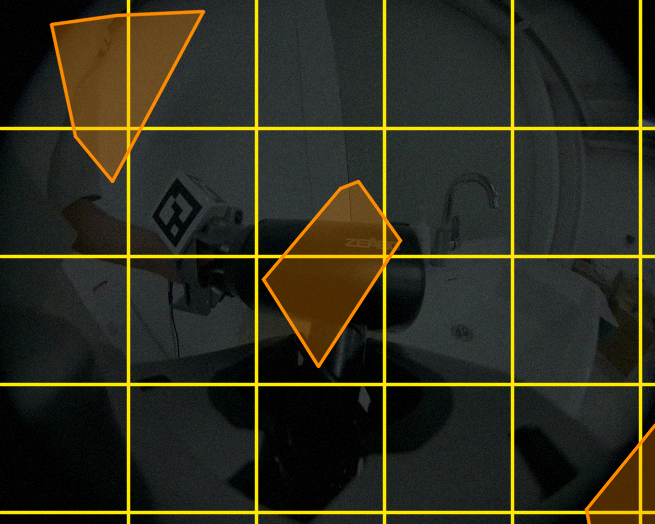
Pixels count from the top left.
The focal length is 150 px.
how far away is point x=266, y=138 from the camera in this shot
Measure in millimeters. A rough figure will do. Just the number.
314
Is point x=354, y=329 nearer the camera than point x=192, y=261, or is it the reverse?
point x=354, y=329
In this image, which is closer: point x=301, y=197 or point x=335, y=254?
point x=335, y=254
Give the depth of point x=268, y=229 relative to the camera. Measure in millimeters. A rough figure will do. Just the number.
96
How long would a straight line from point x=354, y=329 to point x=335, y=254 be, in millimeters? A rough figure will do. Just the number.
45
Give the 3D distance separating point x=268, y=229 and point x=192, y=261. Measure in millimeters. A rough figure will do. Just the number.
91
